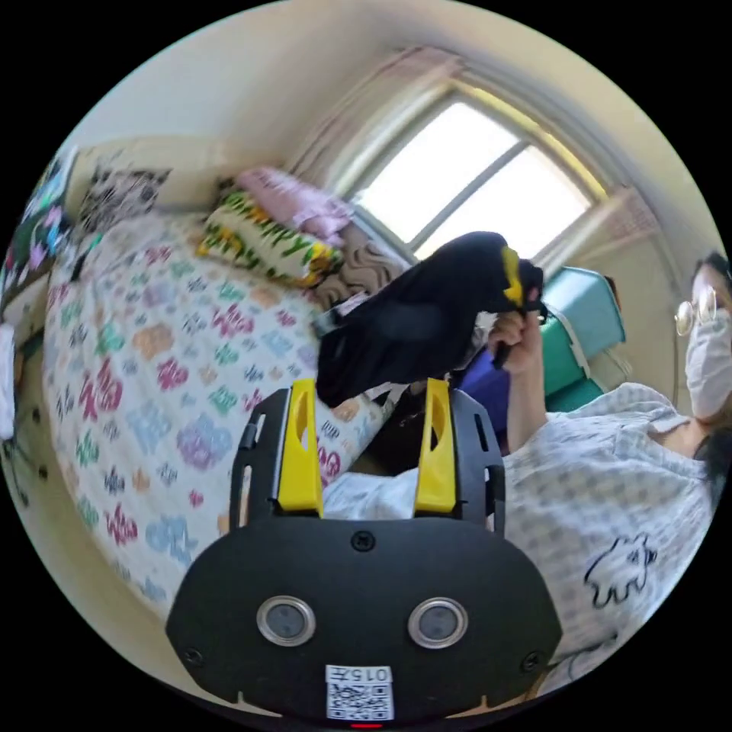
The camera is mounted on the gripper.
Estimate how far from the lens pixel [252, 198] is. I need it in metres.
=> The camera is 0.872 metres from pixel [252, 198].
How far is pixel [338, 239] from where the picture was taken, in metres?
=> It's roughly 1.129 metres from the lens.
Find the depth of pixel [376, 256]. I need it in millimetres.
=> Depth: 1070 millimetres.
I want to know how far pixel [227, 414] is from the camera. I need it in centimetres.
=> Depth: 56.2 centimetres.
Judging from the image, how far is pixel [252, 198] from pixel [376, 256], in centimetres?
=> 81.9 centimetres
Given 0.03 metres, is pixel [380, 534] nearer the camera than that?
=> nope
